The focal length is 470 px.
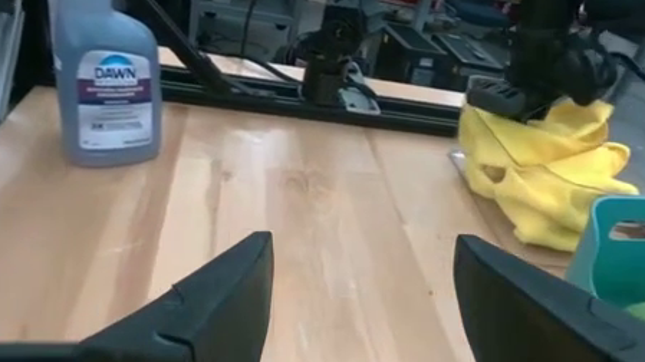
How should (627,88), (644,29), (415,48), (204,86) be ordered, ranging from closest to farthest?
1. (644,29)
2. (204,86)
3. (415,48)
4. (627,88)

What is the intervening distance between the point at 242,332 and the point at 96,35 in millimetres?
391

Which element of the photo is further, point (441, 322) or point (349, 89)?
point (349, 89)

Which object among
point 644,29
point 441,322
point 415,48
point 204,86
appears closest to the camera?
point 441,322

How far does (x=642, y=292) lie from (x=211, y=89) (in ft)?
1.693

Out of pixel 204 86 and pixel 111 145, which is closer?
pixel 111 145

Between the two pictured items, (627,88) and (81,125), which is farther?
(627,88)

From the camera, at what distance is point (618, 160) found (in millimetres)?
499

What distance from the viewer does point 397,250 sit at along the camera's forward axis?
0.444 meters

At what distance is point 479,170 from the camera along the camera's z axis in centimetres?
54.4

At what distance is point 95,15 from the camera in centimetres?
39.2

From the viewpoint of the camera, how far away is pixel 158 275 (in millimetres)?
361

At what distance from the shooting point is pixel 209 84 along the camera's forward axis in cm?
59.1

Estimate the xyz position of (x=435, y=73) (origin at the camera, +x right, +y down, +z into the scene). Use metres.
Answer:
(0.537, -0.506, 2.187)

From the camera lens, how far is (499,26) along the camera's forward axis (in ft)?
11.740

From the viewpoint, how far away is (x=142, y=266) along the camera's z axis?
0.364m

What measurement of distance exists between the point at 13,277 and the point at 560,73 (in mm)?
528

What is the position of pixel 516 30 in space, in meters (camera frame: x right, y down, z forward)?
(0.214, -0.166, 0.507)

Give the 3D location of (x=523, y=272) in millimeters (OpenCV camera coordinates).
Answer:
(36, 17, 84)

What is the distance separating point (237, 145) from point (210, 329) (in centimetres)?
48.2

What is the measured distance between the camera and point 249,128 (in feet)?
1.883

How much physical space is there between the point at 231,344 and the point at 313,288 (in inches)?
12.52
